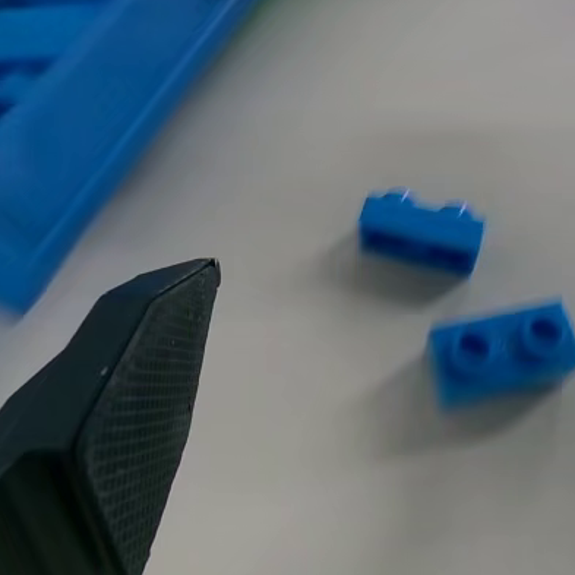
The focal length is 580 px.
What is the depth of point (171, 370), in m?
0.08
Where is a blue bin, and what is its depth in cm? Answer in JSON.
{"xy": [2, 218], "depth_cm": 13.3}
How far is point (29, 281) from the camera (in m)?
0.14
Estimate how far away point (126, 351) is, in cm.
6.6
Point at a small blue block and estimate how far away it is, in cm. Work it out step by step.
Location: (518, 350)
Endpoints: (497, 315), (514, 390)
Size in the image = √((514 - 497)² + (390 - 315)²) = 77 px
Real size ≈ 1.8 cm
Depth = focal length × real size / size in the image = 580 × 1.8 / 77 = 13.6 cm
